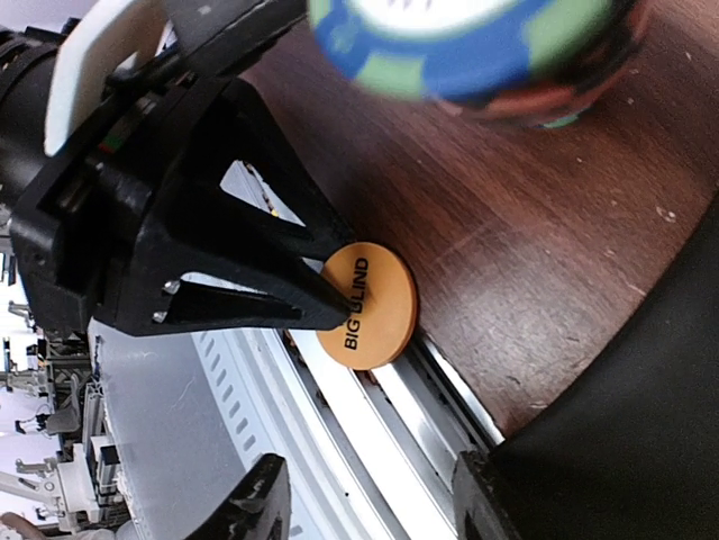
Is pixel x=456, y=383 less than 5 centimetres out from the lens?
Nope

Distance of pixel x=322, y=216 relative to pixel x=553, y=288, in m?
0.085 metres

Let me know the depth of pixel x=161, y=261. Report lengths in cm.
8.5 centimetres

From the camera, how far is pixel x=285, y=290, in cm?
11.3 centimetres

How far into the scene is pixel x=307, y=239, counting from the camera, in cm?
15.3 centimetres

